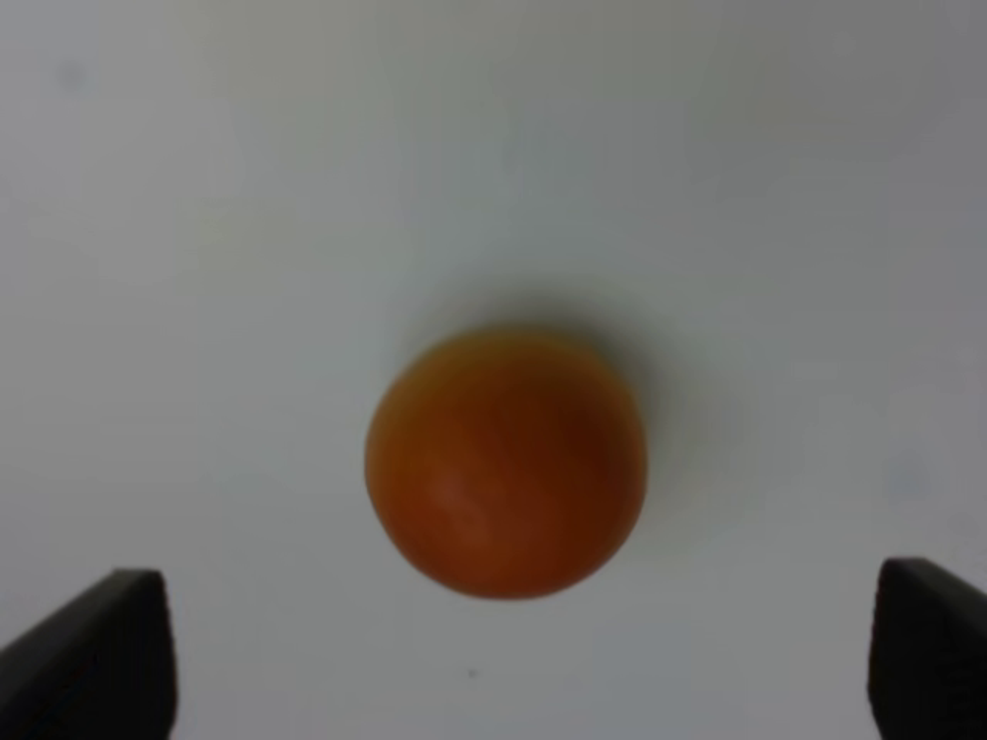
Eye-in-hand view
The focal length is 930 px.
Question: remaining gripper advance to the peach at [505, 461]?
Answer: Approx. 2.7 in.

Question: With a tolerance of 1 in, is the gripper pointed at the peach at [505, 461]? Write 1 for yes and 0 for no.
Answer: 1

